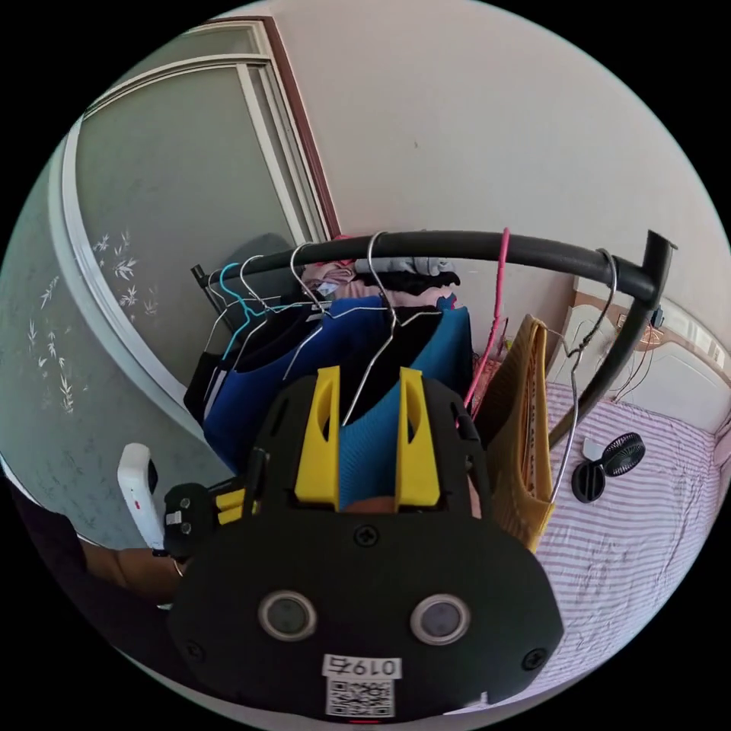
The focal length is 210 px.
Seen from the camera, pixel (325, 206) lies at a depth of 0.751 m.
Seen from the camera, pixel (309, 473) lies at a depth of 0.064 m.
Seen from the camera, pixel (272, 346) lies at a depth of 0.340 m.
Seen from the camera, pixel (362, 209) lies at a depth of 0.754 m.
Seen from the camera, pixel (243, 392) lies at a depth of 0.298 m.
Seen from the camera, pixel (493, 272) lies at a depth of 0.722 m.
